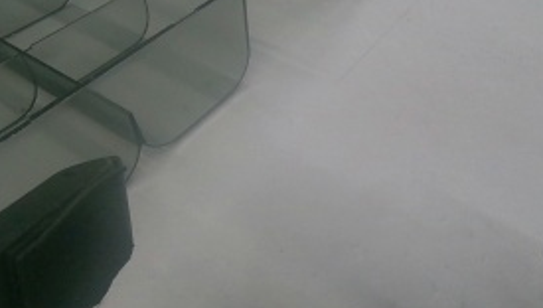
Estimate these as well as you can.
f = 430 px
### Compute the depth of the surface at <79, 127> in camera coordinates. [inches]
From where the picture was taken, the surface at <79, 127> is about 5.0 inches away.

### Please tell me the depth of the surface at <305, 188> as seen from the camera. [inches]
The surface at <305, 188> sits 5.9 inches from the camera.

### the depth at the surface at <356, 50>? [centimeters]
The camera is separated from the surface at <356, 50> by 20.0 centimeters.

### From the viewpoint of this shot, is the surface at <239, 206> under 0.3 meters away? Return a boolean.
True

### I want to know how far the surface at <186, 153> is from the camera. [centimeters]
Seen from the camera, the surface at <186, 153> lies at a depth of 16.3 centimeters.

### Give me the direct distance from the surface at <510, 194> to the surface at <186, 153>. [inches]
The direct distance between the surface at <510, 194> and the surface at <186, 153> works out to 4.6 inches.

